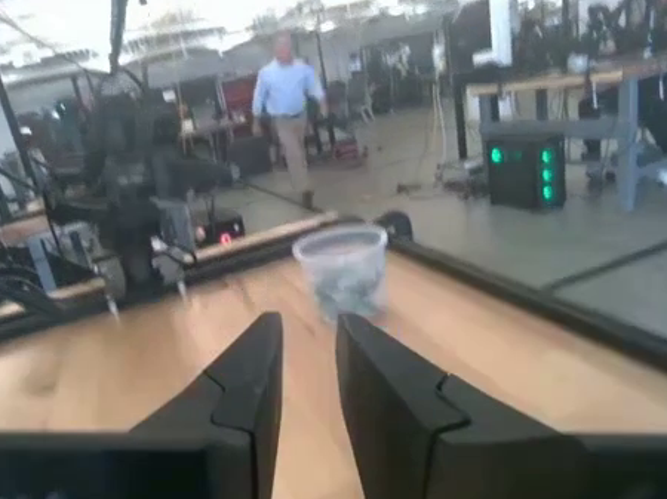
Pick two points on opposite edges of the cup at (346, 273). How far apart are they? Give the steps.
Real span: about 8.6 cm
Edges: (310, 286), (386, 260)
Apparent span = sqrt((386 - 310)^2 + (286 - 260)^2) = 80 px
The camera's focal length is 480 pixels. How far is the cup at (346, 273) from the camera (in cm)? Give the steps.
Distance = focal length * real span / apparent span = 480 * 8.6 / 80 = 51.6 cm
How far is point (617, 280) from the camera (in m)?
2.151
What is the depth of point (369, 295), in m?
0.523
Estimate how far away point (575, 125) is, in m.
3.134
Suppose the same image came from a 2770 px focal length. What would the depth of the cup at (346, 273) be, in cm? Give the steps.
Distance = focal length * real span / apparent span = 2770 * 8.6 / 80 = 297.8 cm
